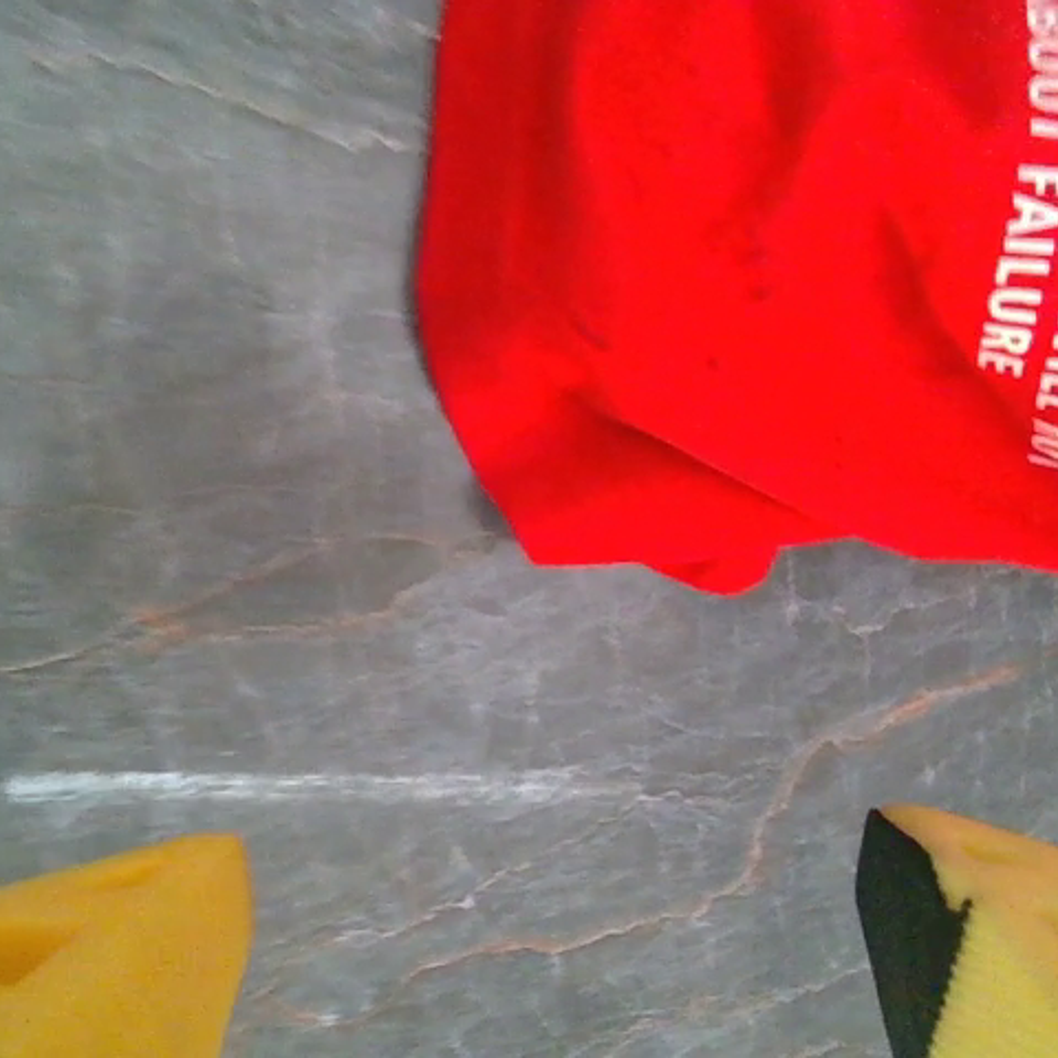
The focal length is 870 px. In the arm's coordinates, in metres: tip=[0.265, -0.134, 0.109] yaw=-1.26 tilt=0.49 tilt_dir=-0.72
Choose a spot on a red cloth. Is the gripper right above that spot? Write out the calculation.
Red cloth: at (754, 303)
Going straight down, the gripper lands at: (363, 613)
Gap right in the image ≈ 0.075 m
Gap up in the image ≈ 0.061 m
Image right, in the arm's axes = (cos(yaw), sin(yaw)) = (cos(-1.26), sin(-1.26)) = (0.306, -0.952)
Image up, in the arm's axes = (-sin(yaw), cos(yaw)) = (0.952, 0.306)
Move = gap right · image right + gap up · image up = 0.075 · (0.306, -0.952) + 0.061 · (0.952, 0.306) = (0.081, -0.053) m
New position = tip + move = (0.265, -0.134) + (0.081, -0.053) = (0.346, -0.187) m
Distance to move = √(0.081² + (-0.053)²) = 0.097 m
Lined up (within 0.02 m)? 0.097 ≥ 0.02, so no
